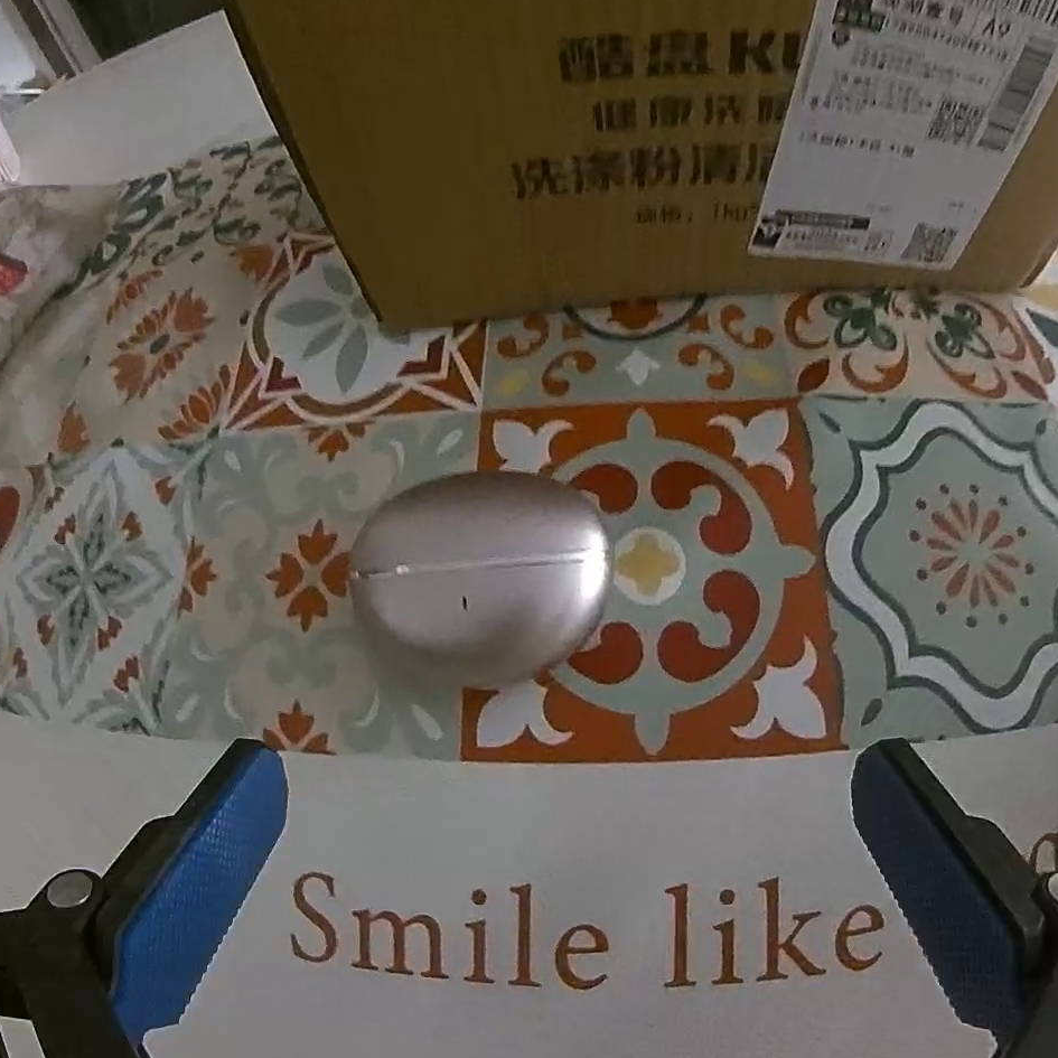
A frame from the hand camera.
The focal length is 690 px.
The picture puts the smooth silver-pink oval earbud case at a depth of 6.0 inches.
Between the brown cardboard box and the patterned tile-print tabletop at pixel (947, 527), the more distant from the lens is the patterned tile-print tabletop.
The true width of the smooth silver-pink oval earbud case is 2.4 inches.
